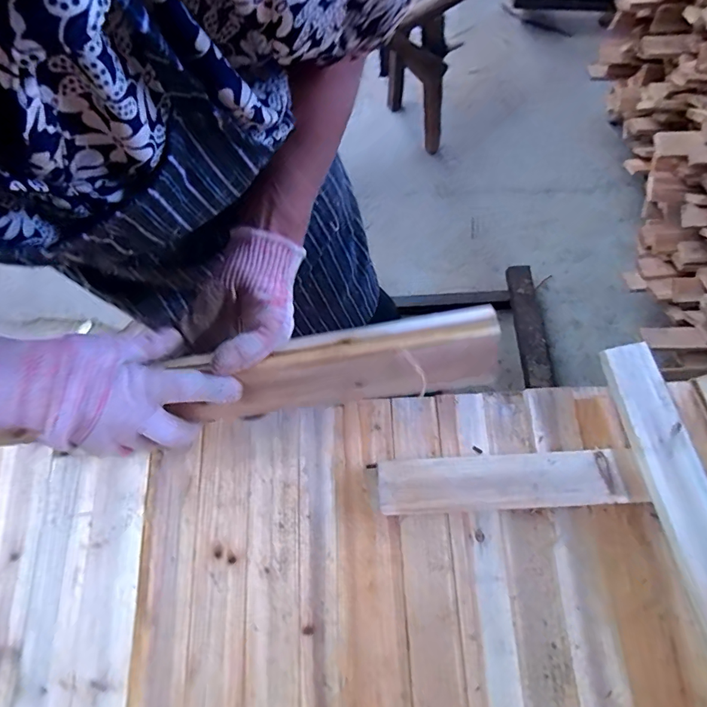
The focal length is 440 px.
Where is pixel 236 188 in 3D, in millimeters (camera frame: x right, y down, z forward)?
(-85, -120, 322)

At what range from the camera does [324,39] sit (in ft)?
0.819

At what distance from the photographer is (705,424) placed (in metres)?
0.459

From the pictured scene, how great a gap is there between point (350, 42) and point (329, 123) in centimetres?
6.1

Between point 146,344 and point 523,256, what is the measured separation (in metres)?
1.266

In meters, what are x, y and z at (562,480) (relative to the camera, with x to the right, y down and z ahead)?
(0.210, 0.127, 0.442)

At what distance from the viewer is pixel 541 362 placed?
1.161 meters

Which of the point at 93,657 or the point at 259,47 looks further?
the point at 93,657

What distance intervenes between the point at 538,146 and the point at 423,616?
151.5cm

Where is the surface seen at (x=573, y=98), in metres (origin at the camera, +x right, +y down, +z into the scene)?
(0.743, -0.860, 1.485)

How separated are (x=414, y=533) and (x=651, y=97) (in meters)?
1.159

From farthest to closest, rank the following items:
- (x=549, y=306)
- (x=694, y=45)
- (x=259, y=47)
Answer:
(x=549, y=306), (x=694, y=45), (x=259, y=47)

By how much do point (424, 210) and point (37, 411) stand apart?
1309 mm

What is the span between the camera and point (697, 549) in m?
0.412

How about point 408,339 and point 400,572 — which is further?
point 400,572

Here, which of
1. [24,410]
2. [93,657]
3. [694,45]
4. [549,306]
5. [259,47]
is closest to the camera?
[259,47]

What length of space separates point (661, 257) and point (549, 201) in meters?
0.475

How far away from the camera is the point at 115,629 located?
1.388 ft

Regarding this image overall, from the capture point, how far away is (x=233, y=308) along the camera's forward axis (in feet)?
1.256

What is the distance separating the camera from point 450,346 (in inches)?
14.61

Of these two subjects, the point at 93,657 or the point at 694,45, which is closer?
the point at 93,657

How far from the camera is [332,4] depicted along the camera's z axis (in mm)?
232

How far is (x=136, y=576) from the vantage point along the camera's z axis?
1.445ft
